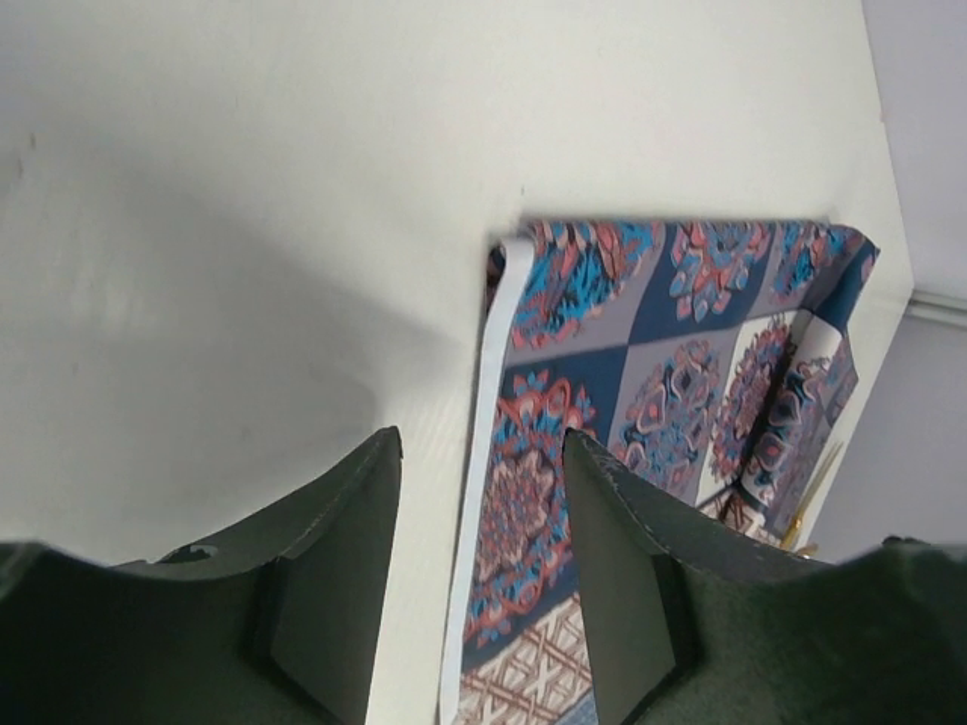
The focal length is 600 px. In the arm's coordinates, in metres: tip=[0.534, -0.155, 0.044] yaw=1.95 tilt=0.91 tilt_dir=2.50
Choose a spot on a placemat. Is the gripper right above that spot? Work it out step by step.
Placemat: pixel (665, 393)
Spot straight below the gripper: (428, 414)
Offset right in the image ≈ 0.140 m
Offset up in the image ≈ -0.047 m (measured parallel to the ground, though from here the point appears above the landing spot)
Image right, in the arm's axes = (cos(yaw), sin(yaw)) = (cos(1.95), sin(1.95)) = (-0.370, 0.929)
Image up, in the arm's axes = (-sin(yaw), cos(yaw)) = (-0.929, -0.370)
Move = offset right · image right + offset up · image up = 0.140 · (-0.370, 0.929) + (-0.047) · (-0.929, -0.370) = (-0.008, 0.147) m
New position = tip + move = (0.534, -0.155) + (-0.008, 0.147) = (0.526, -0.008) m
Distance to move = √((-0.008)² + 0.147²) = 0.147 m
Lined up (within 0.02 m)? 0.147 ≥ 0.02, so no
